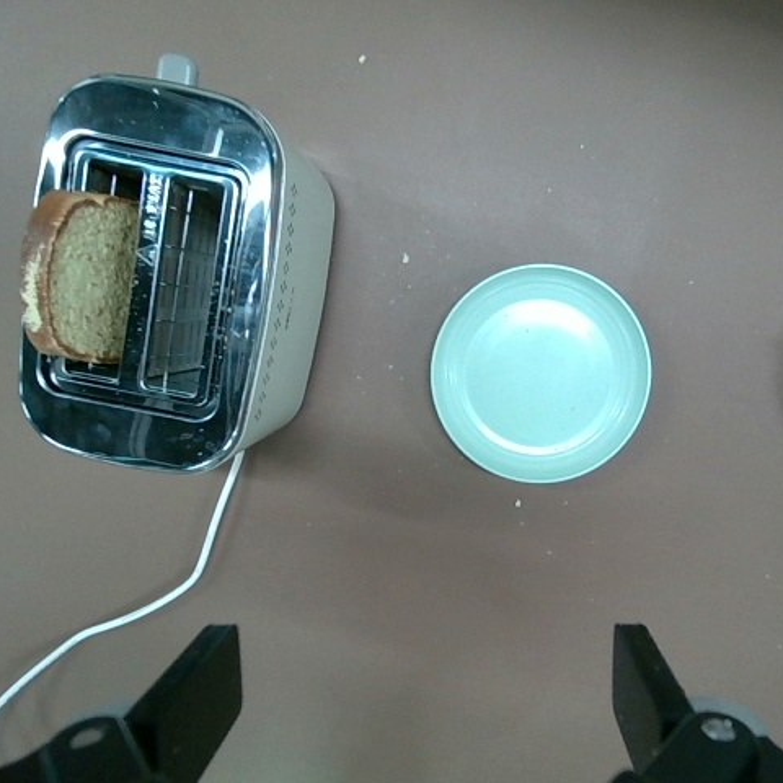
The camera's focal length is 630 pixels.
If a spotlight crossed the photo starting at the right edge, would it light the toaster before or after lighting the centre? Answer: After.
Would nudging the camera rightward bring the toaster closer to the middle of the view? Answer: No.
